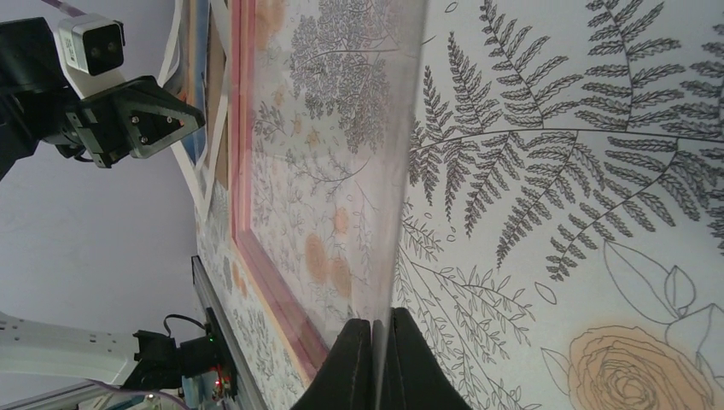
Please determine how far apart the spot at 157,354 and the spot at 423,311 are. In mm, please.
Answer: Looks like 577 mm.
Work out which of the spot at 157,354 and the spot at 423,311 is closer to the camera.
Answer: The spot at 423,311, by the look of it.
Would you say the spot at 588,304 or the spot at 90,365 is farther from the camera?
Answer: The spot at 90,365 is further away.
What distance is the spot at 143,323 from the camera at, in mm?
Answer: It's roughly 893 mm from the lens.
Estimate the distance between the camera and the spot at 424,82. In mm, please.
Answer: That's 166 mm.
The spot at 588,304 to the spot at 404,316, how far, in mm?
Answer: ~68 mm
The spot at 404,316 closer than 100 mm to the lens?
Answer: Yep.
